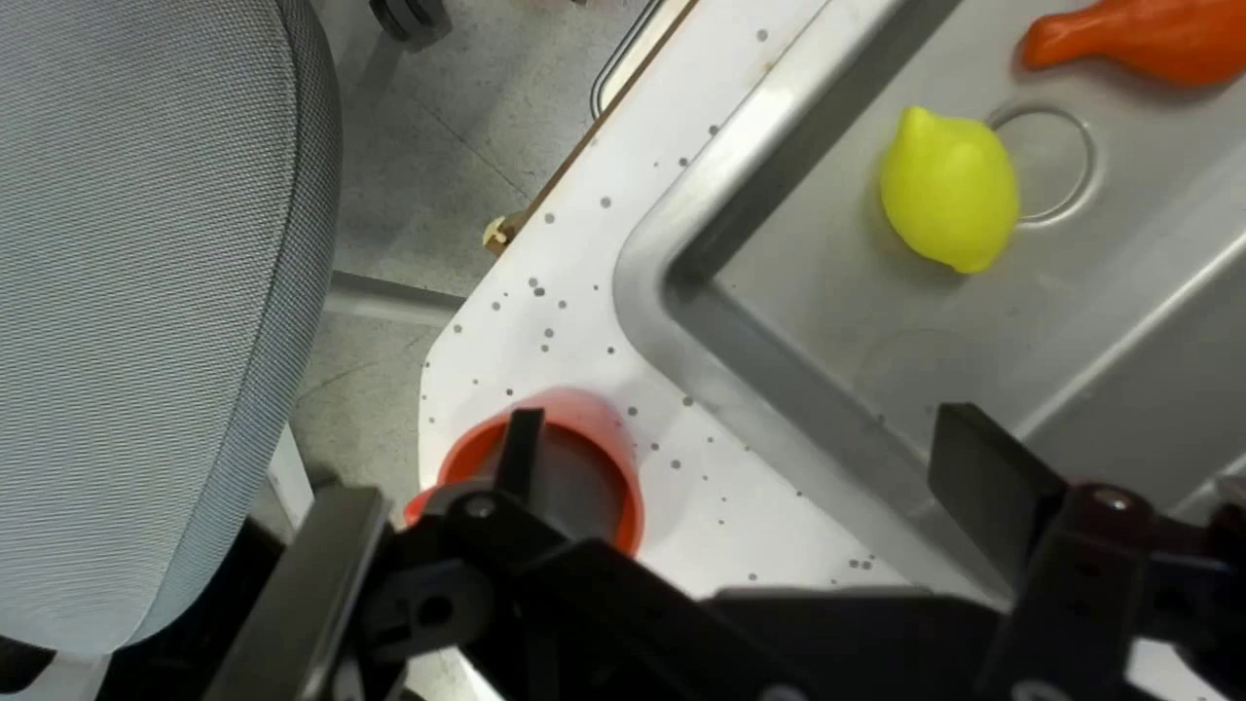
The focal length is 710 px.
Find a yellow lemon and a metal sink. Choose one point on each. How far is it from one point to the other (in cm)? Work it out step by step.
Yellow lemon: pixel (949, 190), depth ≈ 22.5 cm
Metal sink: pixel (652, 302), depth ≈ 21.4 cm
Offset in the image plane ≈ 10.1 cm
Depth offset = 22.5 - 21.4 = 1.1 cm
Distance = √(offset in the image plane² + depth offset²) = √(10.1² + 1.1²) = 10.2 cm
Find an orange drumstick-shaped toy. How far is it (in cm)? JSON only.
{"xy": [1158, 44], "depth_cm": 22.0}
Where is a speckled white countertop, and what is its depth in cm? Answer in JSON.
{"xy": [574, 268], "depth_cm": 21.8}
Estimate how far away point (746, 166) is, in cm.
20.0
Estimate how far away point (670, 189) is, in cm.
20.6
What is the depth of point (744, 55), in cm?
19.5
